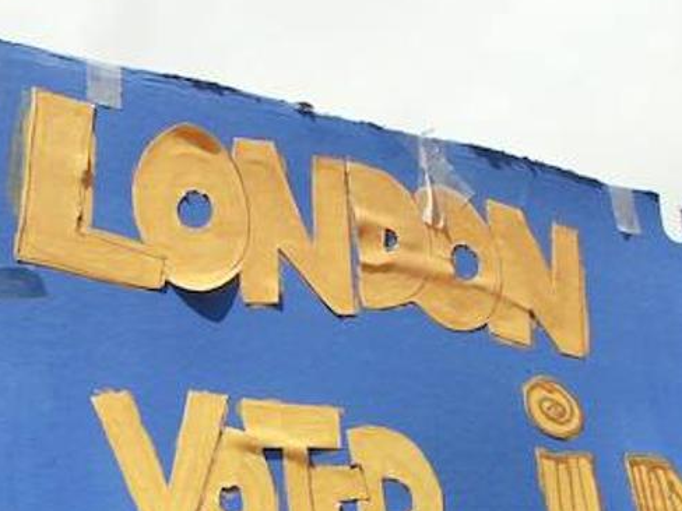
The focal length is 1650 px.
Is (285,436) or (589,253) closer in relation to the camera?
(285,436)

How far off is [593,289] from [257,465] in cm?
89

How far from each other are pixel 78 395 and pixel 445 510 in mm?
644

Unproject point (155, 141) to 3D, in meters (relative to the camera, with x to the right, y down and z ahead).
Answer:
(-0.29, -0.18, 2.58)

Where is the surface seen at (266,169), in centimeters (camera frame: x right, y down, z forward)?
(-12, -14, 270)

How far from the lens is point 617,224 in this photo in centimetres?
311

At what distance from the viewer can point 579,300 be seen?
299 centimetres

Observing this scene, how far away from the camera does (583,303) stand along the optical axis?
2992 mm

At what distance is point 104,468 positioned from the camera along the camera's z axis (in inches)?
87.8

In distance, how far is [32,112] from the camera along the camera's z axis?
2448 mm

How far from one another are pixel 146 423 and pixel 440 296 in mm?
662

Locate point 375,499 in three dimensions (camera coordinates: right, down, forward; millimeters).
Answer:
(53, 374, 2509)

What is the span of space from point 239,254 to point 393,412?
1.15 ft

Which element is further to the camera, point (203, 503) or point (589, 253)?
point (589, 253)

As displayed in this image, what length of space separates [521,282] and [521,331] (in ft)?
0.34

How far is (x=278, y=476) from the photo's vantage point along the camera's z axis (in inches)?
95.0

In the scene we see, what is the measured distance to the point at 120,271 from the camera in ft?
7.91

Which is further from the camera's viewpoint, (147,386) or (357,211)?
(357,211)

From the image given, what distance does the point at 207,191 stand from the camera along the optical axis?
2597mm

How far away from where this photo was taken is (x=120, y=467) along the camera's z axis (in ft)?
7.39

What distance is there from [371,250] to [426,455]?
0.37 meters
